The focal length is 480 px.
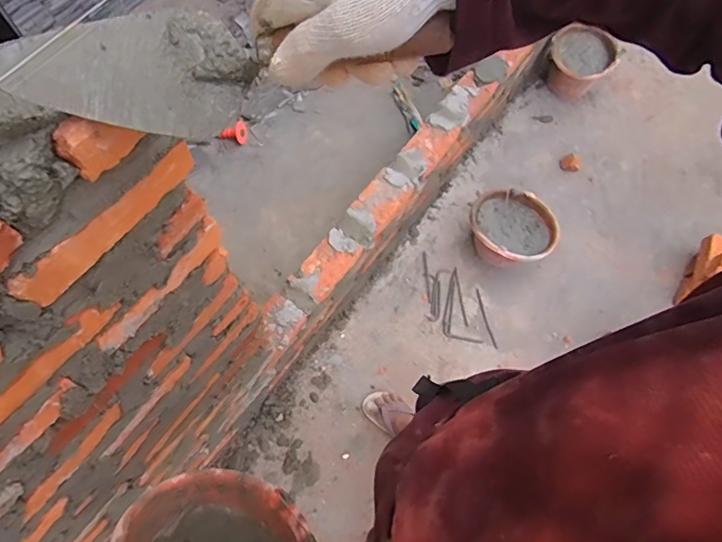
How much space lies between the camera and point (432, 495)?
34.5 cm

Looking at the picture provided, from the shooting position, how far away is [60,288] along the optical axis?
0.400 m

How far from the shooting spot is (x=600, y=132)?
71.73 inches

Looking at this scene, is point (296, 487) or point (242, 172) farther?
point (242, 172)

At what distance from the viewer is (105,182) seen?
385mm

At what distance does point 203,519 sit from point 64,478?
0.642ft

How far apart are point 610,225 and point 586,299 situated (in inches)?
11.29

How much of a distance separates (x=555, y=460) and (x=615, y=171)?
1699 millimetres

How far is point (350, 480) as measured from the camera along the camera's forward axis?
51.47 inches

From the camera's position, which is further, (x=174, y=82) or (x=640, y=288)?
(x=640, y=288)

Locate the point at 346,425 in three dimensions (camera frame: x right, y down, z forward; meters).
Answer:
(-0.045, 0.436, 1.361)

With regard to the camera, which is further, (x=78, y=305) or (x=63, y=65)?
(x=78, y=305)

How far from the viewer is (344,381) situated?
1405 millimetres

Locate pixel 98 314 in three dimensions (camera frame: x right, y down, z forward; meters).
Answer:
(-0.264, 0.044, 0.468)

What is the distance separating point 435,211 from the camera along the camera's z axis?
164.2cm

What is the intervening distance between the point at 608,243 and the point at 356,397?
96.5cm

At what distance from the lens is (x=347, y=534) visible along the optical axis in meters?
1.248

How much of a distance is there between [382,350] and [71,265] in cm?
112.1

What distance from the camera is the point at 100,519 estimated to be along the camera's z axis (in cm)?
79.1

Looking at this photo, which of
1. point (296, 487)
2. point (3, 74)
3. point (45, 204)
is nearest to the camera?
point (3, 74)

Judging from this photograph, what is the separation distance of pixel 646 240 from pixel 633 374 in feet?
5.223

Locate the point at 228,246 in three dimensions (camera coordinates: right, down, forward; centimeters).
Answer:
(-43.0, -8.0, 153.5)

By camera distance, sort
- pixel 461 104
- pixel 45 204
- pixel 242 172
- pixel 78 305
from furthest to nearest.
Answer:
pixel 242 172 → pixel 461 104 → pixel 78 305 → pixel 45 204
